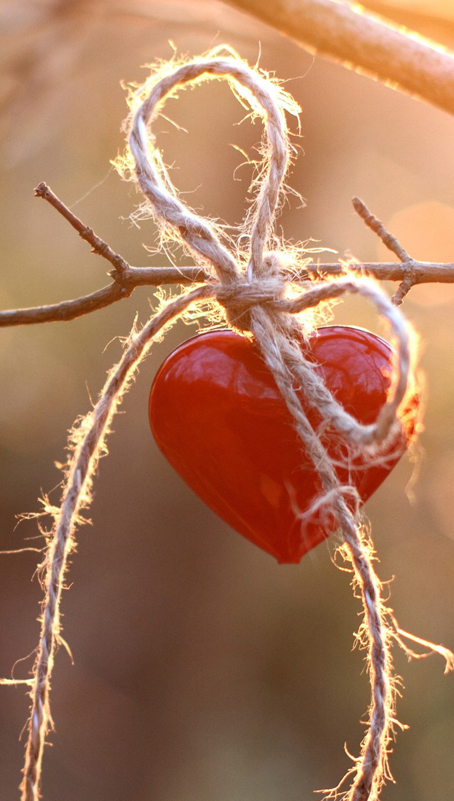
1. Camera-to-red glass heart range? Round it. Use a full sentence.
From the lens, the red glass heart is about 17 centimeters away.
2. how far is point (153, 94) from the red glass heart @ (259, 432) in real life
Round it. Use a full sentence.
As the crow flies, the red glass heart @ (259, 432) to point (153, 94) is 5 centimeters.
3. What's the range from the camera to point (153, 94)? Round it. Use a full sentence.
The camera depth at point (153, 94) is 16 centimeters.
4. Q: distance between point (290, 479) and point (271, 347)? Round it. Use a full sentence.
The vector from point (290, 479) to point (271, 347) has a length of 2 centimeters.
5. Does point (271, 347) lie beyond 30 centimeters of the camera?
no
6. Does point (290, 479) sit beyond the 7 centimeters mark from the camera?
yes
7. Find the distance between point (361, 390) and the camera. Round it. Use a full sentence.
In camera coordinates, point (361, 390) has a depth of 17 centimeters.
